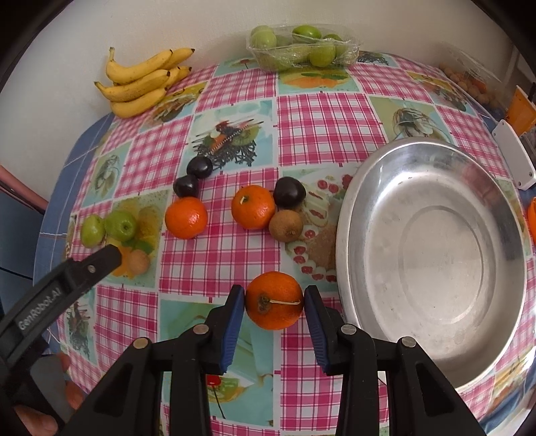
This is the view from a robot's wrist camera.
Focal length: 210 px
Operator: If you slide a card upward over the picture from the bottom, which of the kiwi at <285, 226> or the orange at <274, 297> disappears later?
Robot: The kiwi
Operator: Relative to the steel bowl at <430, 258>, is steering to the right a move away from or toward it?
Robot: Toward
